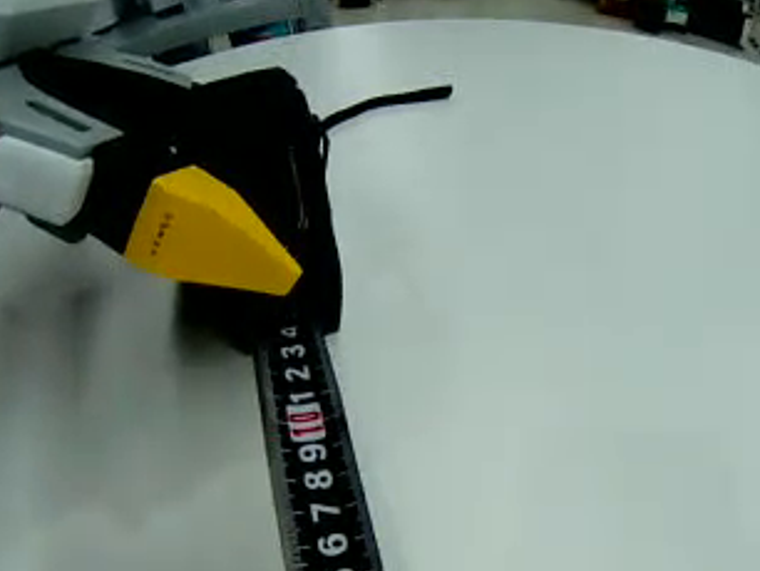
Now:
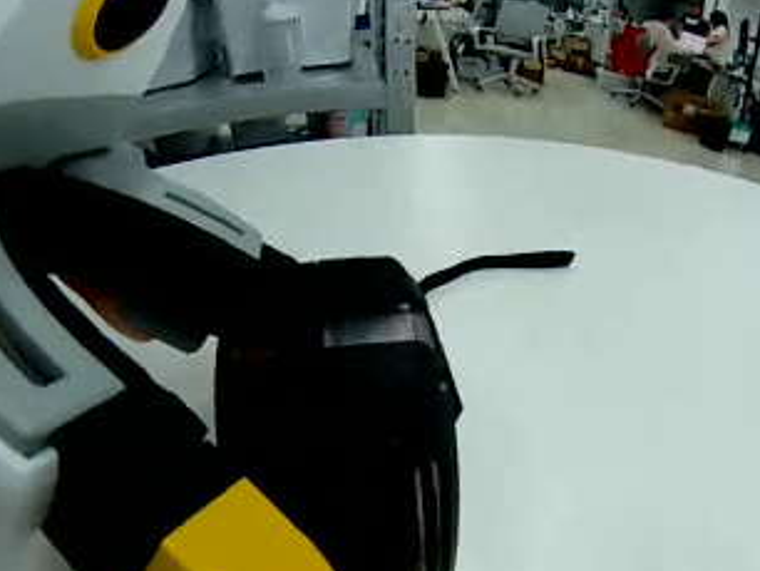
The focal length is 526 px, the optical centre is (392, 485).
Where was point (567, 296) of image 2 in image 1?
[448, 116]
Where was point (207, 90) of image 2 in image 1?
[130, 30]
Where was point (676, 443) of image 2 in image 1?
[536, 192]
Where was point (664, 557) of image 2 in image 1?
[525, 255]
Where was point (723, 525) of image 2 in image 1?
[579, 237]
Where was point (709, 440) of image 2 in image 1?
[566, 191]
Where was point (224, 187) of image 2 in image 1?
hidden
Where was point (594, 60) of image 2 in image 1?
out of view
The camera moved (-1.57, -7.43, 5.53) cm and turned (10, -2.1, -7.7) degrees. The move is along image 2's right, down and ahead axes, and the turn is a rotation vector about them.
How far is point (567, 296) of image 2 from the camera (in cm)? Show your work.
Same point in image 1: (448, 116)
Lens distortion: too large to triangulate
Depth ≈ 23.6 cm
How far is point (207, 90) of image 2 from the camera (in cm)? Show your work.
Same point in image 1: (130, 30)
Lens distortion: too large to triangulate
Depth ≈ 77.3 cm
